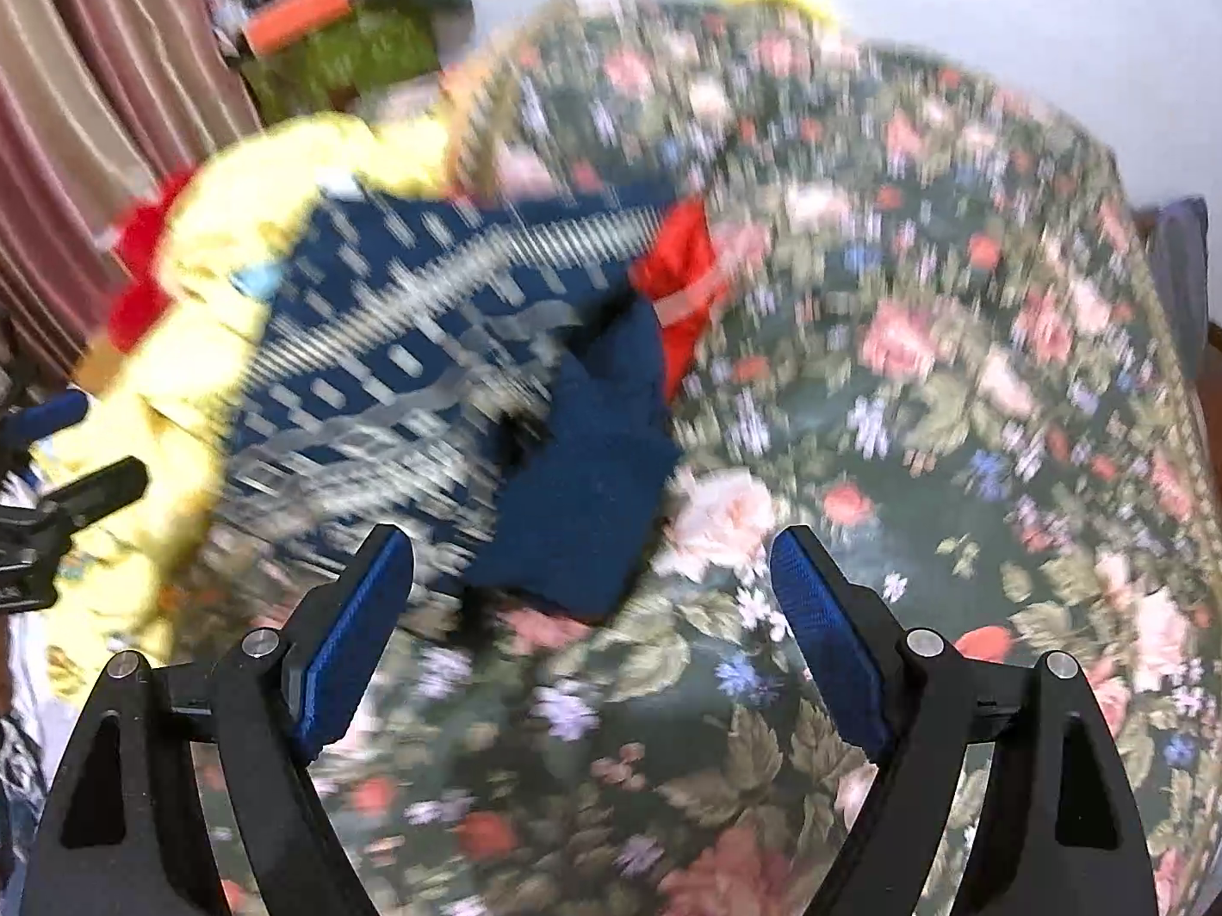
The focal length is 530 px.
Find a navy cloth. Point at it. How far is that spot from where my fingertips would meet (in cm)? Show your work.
Where the fingertips would meet: at (591, 543), depth ≈ 12.9 cm
Navy cloth: at (577, 510), depth ≈ 18.4 cm
Forward = object depth − fingertip depth = 18.4 − 12.9 = 5.5 cm
Right of the fingertips ≈ -0.4 cm
Down from the fingertips ≈ 0.3 cm
Distance = √(forward² + right² + down²) = √(5.5² + (-0.4)² + 0.3²) = 5.5 cm
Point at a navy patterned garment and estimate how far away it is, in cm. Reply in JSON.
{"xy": [419, 323], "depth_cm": 21.9}
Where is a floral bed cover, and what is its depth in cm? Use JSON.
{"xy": [936, 369], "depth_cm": 21.9}
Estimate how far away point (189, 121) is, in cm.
107.6
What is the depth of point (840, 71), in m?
0.399
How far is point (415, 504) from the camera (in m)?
0.192
